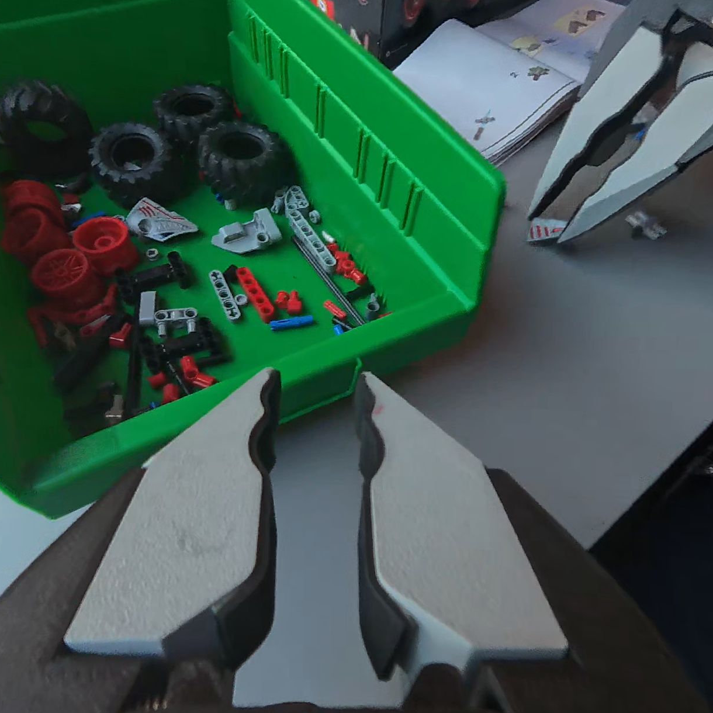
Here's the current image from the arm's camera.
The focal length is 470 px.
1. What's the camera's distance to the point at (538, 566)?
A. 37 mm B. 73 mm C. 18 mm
B.
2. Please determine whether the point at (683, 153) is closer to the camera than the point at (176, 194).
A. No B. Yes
B.
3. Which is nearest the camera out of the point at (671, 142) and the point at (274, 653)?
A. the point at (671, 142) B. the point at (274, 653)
B.
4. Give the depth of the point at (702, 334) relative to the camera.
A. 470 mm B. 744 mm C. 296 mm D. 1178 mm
C.
